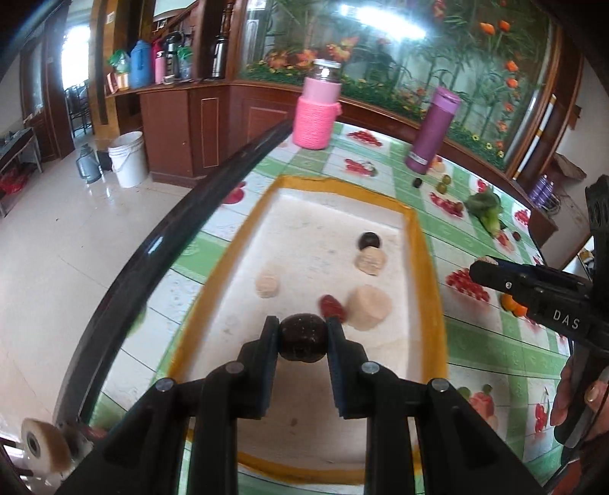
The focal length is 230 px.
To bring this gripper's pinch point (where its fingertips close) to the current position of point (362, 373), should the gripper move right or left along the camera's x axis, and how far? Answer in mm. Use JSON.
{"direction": "right", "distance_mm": 22}

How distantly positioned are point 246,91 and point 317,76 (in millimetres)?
1009

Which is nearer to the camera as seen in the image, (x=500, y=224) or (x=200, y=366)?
(x=200, y=366)

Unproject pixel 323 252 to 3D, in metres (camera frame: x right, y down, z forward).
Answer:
(0.025, -0.011, 0.256)

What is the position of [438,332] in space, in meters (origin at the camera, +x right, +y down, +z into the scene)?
(0.114, 0.058, 0.163)

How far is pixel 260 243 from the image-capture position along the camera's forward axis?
248 mm

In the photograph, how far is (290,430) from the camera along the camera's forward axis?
14.0cm

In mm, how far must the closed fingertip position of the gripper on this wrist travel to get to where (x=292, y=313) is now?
75

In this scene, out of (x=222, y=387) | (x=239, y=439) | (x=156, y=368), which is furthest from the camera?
(x=156, y=368)

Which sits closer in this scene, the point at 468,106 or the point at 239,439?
the point at 239,439

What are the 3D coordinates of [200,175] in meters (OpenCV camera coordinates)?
(-0.678, -0.588, 1.401)

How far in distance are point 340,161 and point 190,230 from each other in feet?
1.013

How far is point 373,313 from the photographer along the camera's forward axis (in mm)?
187

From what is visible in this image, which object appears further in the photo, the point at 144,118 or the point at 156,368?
the point at 144,118

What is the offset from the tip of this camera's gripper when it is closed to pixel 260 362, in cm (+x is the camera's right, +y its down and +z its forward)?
(-1.5, 0.3, -5.0)

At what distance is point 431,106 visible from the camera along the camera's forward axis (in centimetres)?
35.9

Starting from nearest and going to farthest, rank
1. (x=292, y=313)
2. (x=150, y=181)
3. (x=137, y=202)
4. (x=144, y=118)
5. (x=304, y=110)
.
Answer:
1. (x=292, y=313)
2. (x=304, y=110)
3. (x=144, y=118)
4. (x=137, y=202)
5. (x=150, y=181)

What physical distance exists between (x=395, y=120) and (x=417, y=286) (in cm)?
114.2

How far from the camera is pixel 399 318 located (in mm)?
218

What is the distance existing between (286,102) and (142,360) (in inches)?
51.62

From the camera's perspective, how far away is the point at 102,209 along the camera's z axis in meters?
1.204

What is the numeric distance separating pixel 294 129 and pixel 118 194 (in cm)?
166.7

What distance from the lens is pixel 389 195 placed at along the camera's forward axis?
0.368m

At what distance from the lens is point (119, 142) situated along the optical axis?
3.872ft

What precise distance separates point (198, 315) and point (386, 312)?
154 mm

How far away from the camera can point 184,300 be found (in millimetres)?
192

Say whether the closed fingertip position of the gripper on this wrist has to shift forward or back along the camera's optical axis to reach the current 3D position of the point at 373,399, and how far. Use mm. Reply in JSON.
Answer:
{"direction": "back", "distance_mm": 69}
